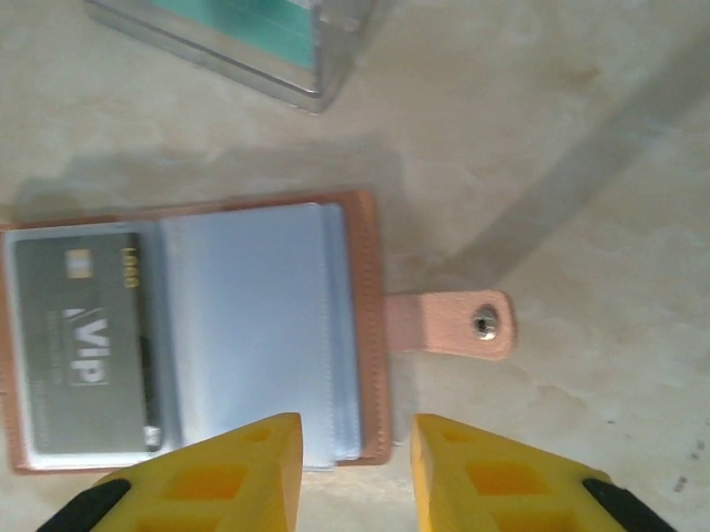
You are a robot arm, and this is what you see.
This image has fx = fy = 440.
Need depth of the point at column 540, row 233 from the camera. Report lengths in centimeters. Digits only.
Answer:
16.1
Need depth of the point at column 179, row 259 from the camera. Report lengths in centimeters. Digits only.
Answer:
16.9
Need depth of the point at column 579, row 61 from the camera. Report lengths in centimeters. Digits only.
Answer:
15.8
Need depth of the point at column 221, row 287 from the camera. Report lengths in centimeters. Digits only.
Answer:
16.5
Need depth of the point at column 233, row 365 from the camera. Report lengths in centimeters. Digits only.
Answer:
16.4
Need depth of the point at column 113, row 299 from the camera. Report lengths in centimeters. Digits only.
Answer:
16.7
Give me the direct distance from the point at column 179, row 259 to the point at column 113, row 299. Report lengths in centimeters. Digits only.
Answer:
2.9
